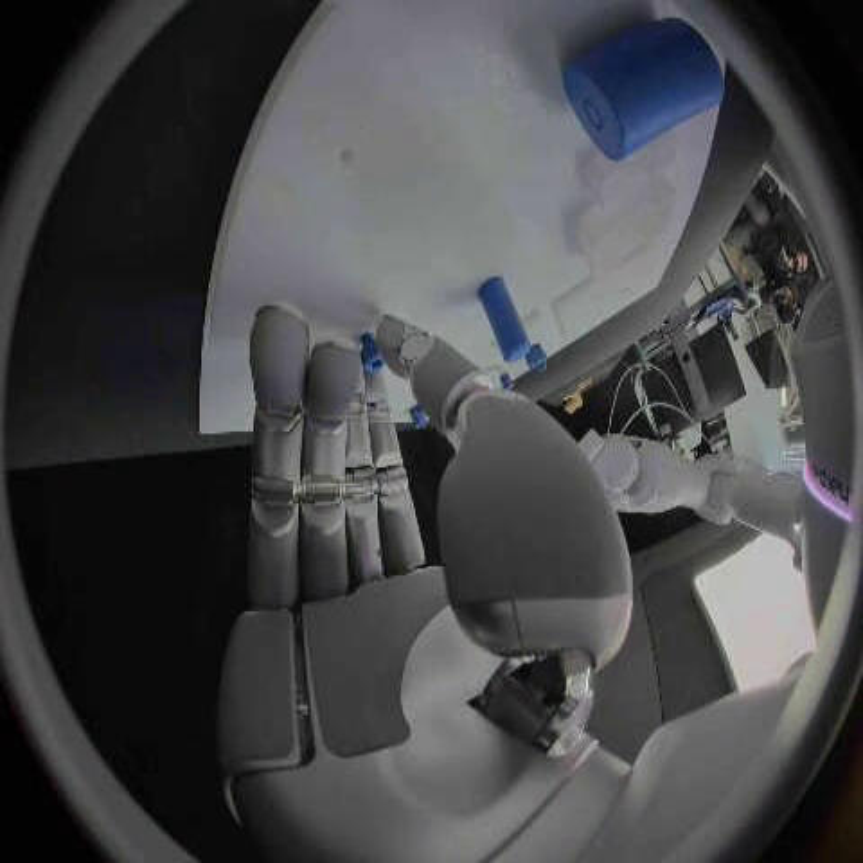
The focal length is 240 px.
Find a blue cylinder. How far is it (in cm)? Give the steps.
Location: (495, 297)
Opposite edges: (488, 279), (520, 359)
Size in the image = sqrt((520 - 488)**2 + (359 - 279)**2) = 86 px
Physical size ~ 4.0 cm
Depth = focal length * physical size / size in the image = 240 * 4.0 / 86 = 11.2 cm
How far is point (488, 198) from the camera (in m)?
0.086
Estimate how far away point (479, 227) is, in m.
0.099
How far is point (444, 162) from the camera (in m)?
0.068
